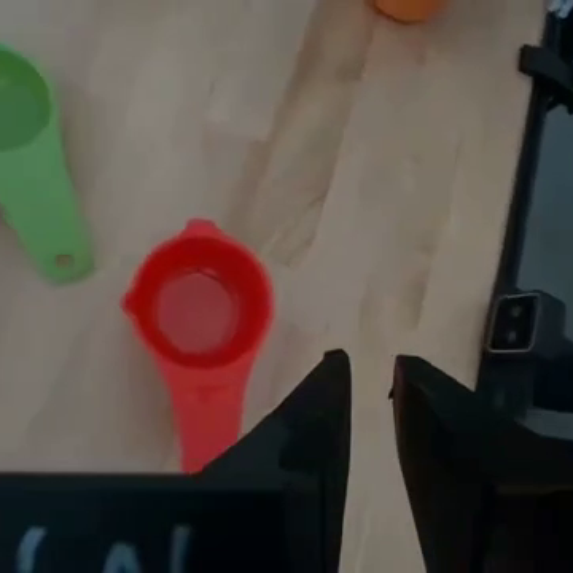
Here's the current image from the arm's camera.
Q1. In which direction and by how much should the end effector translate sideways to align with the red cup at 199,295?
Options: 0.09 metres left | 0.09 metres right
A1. 0.09 metres left

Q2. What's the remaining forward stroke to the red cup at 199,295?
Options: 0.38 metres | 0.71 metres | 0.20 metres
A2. 0.20 metres

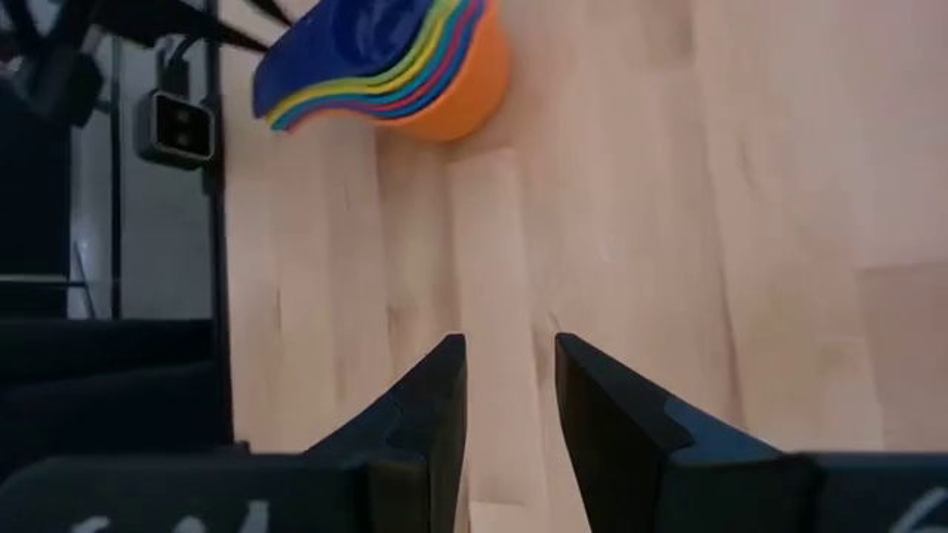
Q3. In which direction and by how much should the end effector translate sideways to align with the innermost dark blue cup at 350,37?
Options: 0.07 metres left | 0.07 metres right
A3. 0.07 metres left

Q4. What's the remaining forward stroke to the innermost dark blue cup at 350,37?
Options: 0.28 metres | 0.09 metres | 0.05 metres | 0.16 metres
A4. 0.16 metres

